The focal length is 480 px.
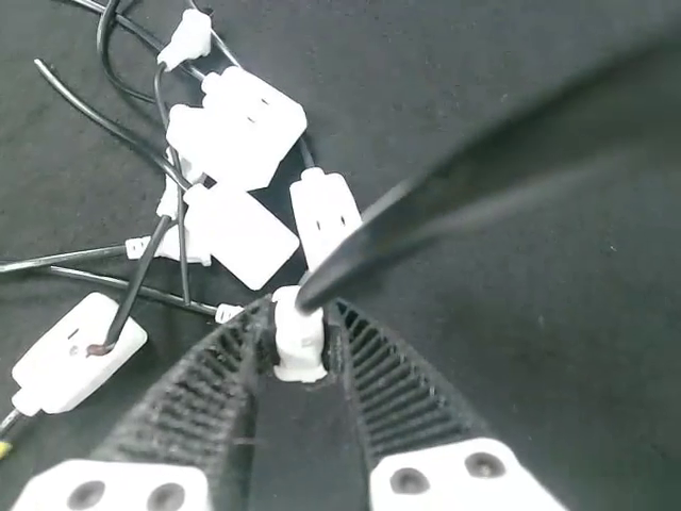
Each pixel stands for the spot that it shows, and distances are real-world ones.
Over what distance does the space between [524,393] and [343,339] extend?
15.4 cm

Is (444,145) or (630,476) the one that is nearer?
(630,476)

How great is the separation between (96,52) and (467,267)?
243 millimetres

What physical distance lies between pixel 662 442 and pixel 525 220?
0.122m

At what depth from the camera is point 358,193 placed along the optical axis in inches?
10.20

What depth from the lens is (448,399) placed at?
0.090 metres

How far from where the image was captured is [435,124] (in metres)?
0.273

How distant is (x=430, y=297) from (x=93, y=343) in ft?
0.519

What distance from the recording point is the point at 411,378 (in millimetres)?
97

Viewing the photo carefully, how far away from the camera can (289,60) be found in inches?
11.14

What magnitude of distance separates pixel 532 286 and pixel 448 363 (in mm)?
60

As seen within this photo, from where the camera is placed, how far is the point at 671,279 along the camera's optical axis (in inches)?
9.85

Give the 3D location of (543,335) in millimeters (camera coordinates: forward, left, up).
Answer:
(239, -103, -43)

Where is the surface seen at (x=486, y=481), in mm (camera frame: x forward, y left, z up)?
(74, -23, -35)

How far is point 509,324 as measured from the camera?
0.240 metres

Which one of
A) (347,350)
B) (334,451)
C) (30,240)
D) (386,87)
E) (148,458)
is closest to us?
(148,458)

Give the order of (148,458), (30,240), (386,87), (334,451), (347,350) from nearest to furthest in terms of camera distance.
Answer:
(148,458), (347,350), (334,451), (30,240), (386,87)

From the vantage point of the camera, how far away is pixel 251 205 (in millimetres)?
227

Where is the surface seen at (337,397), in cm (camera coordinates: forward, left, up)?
(22.8, -0.2, -7.0)

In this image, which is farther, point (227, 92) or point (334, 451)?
point (227, 92)

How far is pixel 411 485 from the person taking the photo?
0.076m

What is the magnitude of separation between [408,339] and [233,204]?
4.17 inches

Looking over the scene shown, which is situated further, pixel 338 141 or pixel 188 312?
pixel 338 141
